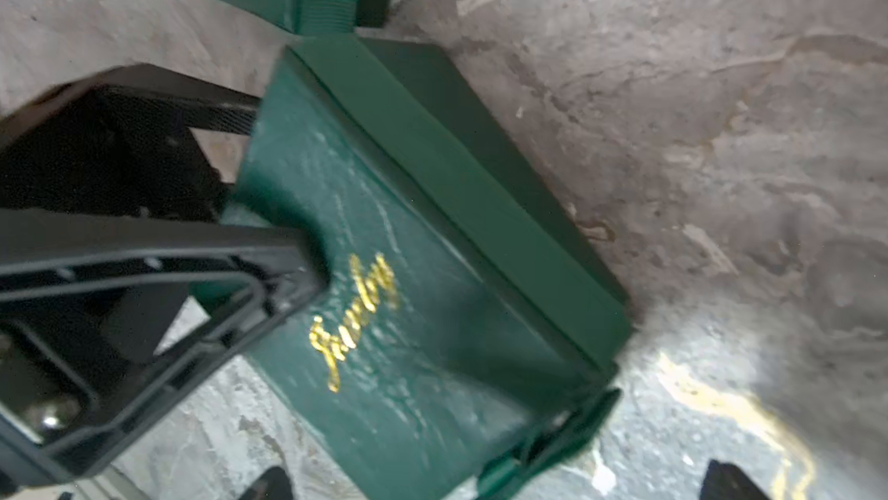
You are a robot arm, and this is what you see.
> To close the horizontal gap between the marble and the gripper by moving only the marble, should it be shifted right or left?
Left
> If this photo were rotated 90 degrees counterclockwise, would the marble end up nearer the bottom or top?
Top
